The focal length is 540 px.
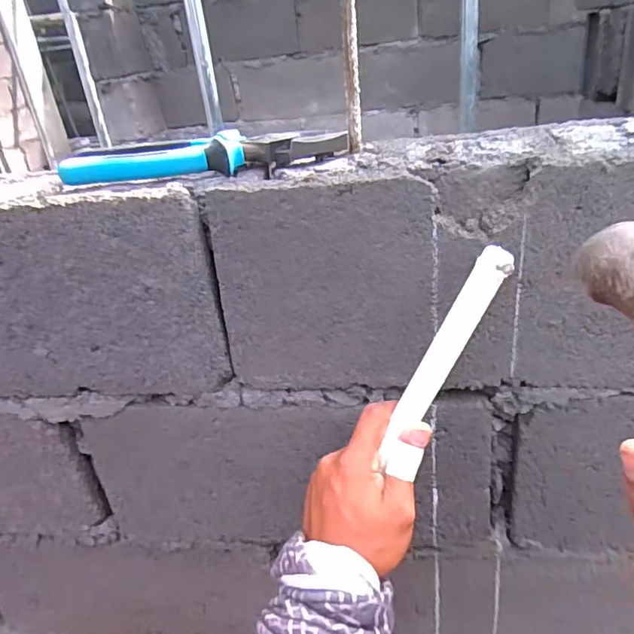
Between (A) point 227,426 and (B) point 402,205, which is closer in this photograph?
(B) point 402,205

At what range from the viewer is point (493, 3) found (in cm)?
170.3

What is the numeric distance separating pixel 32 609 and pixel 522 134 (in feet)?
2.692

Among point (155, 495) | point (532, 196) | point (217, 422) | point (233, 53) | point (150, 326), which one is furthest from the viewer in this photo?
point (233, 53)

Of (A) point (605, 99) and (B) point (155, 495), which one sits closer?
(B) point (155, 495)

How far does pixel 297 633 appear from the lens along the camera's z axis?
346 mm

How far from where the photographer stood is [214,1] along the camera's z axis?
180.4 cm

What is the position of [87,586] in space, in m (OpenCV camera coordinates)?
(-0.291, 0.342, 0.682)

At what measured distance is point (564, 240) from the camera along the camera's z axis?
39.0 cm

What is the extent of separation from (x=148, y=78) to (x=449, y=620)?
1.984 m

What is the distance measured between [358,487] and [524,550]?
0.911 ft

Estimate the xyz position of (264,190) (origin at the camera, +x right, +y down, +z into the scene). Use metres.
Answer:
(-0.039, -0.094, 0.399)

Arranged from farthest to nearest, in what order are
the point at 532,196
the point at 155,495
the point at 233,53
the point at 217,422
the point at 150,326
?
the point at 233,53 > the point at 155,495 > the point at 217,422 > the point at 150,326 > the point at 532,196

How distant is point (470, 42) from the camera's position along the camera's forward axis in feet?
4.861

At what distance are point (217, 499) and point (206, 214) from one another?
31.3cm

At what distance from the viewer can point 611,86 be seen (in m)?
1.110

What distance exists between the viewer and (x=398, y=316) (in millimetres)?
435

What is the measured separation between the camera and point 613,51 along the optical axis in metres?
1.078

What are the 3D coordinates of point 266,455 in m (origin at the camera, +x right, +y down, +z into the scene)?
(-0.050, 0.138, 0.532)

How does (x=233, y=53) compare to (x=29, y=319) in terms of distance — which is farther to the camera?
(x=233, y=53)

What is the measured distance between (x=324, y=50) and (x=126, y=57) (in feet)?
2.242

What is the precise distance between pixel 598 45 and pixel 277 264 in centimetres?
109.6

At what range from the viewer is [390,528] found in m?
0.374
